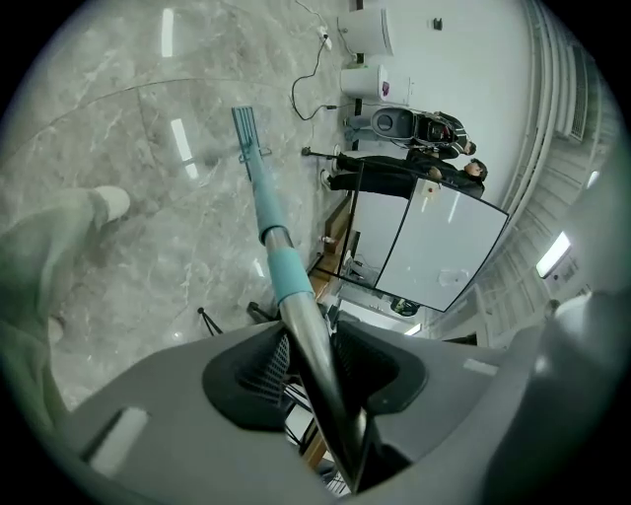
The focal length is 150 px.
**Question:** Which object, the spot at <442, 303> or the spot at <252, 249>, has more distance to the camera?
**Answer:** the spot at <442, 303>

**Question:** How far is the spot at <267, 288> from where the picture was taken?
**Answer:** 1.111 meters

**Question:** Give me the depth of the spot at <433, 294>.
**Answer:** 1.262 meters

